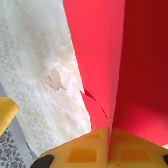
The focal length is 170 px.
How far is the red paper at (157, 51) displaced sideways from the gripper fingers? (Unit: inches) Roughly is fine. 1 in to the right
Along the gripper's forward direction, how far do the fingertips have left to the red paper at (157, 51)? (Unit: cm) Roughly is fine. 1 cm
